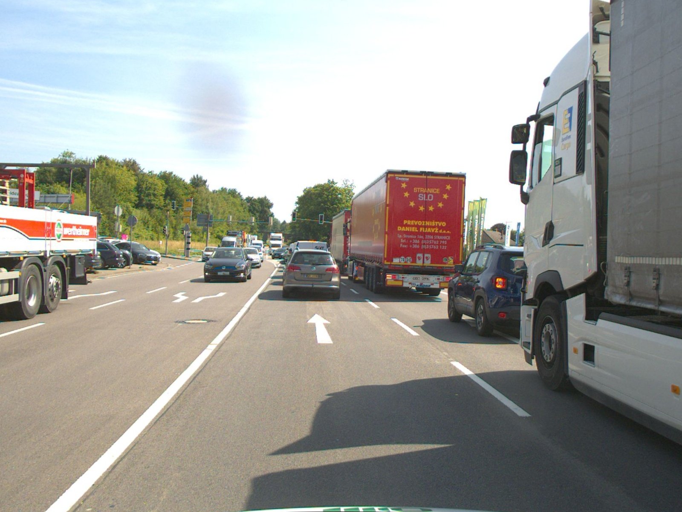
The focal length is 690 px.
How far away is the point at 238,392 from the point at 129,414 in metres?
1.34

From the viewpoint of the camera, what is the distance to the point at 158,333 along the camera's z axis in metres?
12.0

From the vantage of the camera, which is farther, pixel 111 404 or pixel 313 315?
pixel 313 315

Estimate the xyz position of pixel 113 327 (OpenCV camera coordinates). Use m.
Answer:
(-4.25, 1.26, 12.82)

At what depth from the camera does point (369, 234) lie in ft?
88.9

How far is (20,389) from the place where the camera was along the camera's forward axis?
734 centimetres

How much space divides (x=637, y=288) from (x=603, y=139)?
172 cm

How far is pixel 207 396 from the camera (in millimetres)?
7141

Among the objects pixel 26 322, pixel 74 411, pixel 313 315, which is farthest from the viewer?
pixel 313 315

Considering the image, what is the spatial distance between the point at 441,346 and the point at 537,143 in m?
3.70

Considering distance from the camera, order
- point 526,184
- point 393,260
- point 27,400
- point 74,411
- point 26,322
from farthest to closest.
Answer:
point 393,260, point 26,322, point 526,184, point 27,400, point 74,411

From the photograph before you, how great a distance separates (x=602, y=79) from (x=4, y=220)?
10.3 m

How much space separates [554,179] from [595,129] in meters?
1.27

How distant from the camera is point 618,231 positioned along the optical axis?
20.3ft

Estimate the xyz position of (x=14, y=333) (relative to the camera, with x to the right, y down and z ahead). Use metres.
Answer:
(-5.56, 1.26, 11.74)

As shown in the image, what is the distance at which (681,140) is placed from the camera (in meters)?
5.11

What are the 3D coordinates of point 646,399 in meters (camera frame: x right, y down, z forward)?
(2.50, 1.12, 5.64)

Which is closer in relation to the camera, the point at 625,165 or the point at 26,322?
the point at 625,165

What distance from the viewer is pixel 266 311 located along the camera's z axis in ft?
52.6

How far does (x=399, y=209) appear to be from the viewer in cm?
2210

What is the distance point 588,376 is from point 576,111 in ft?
8.64

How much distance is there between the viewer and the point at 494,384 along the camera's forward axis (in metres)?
7.93

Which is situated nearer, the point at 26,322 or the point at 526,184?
the point at 526,184
